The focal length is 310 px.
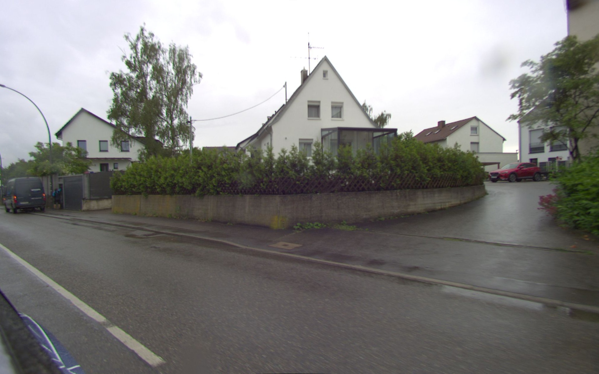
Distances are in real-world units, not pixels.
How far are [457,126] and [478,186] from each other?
37101 mm

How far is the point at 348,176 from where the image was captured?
411 inches

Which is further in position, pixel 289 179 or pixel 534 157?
pixel 534 157

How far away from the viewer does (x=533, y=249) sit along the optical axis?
627 cm

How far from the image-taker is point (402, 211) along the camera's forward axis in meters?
10.9

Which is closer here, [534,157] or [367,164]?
[367,164]

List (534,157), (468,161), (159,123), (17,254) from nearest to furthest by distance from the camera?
(17,254)
(468,161)
(159,123)
(534,157)

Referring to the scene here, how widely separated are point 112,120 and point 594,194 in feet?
99.7

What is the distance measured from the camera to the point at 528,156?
3185 cm

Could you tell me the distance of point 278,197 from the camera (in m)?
9.61

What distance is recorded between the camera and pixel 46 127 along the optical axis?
2670cm

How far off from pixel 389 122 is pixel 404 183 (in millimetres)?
38590

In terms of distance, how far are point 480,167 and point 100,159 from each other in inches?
1554

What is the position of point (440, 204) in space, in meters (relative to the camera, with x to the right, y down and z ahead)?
(5.61, 0.69, 11.94)

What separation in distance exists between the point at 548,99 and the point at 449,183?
163 inches

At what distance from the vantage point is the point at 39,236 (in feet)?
35.4

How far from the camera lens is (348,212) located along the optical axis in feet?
33.2

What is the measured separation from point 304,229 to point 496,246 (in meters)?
5.02

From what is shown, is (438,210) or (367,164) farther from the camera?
(438,210)

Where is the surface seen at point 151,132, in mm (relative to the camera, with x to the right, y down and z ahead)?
(-12108, -4349, 26248)

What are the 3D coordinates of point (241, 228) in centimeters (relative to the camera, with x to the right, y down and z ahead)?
(-181, 140, 1055)

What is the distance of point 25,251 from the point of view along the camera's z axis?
26.5 ft

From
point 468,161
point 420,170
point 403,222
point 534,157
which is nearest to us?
point 403,222
